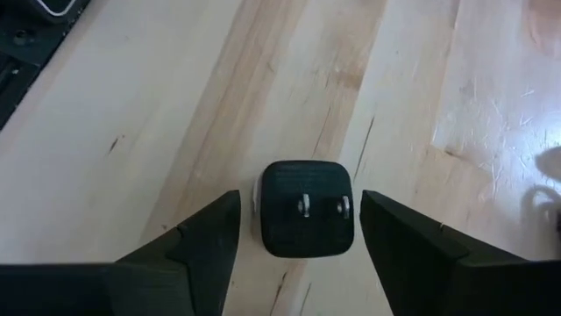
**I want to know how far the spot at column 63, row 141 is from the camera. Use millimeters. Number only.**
120

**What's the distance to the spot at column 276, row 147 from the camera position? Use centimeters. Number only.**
13.6

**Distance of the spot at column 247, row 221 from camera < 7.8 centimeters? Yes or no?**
no

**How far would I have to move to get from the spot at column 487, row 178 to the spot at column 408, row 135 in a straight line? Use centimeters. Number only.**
5.1

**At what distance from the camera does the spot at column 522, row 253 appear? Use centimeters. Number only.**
14.9

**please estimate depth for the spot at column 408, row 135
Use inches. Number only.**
6.0

